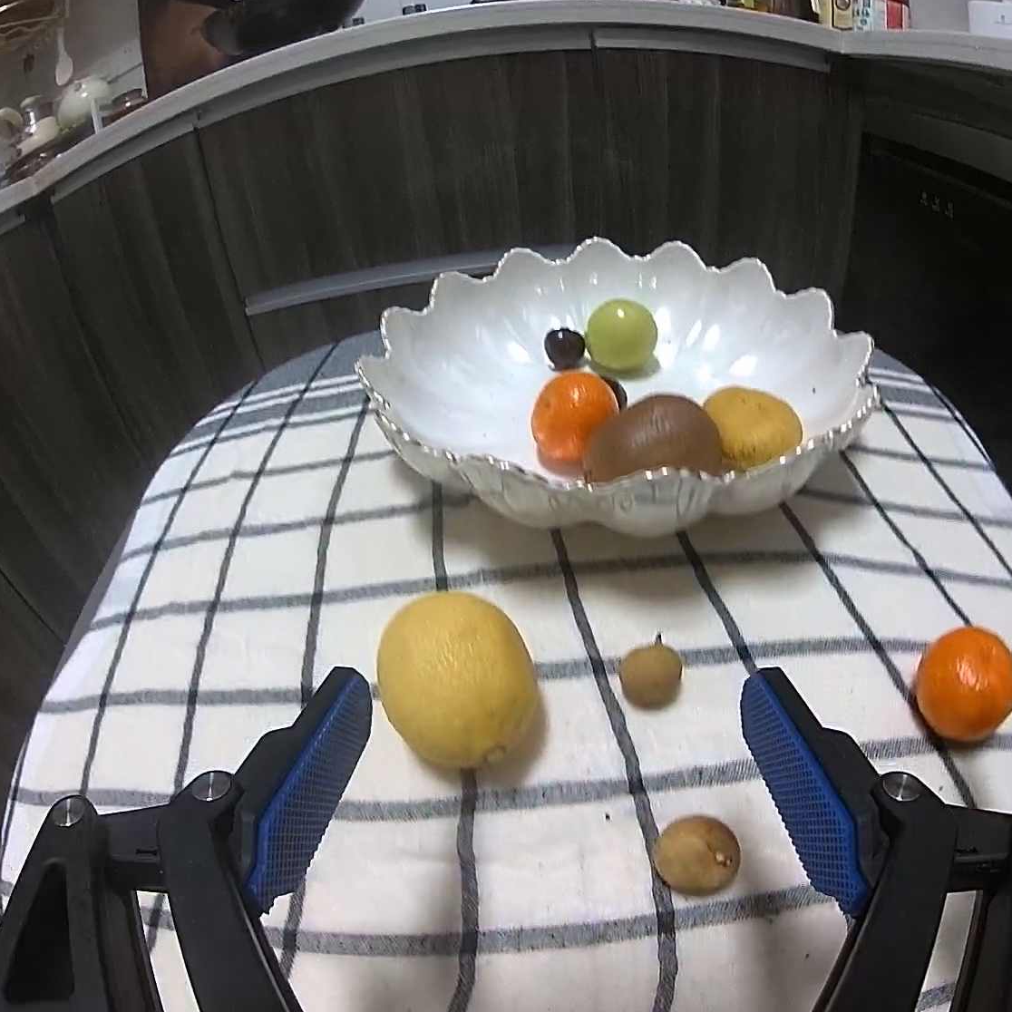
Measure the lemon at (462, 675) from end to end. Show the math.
Real size ≈ 5.1 cm
Edge pixels: (386, 714), (525, 644)
Size in the image = √((525 - 386)² + (714 - 644)²) = 156 px
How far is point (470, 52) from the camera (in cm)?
54.0
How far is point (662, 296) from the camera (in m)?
0.387
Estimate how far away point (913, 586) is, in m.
0.231
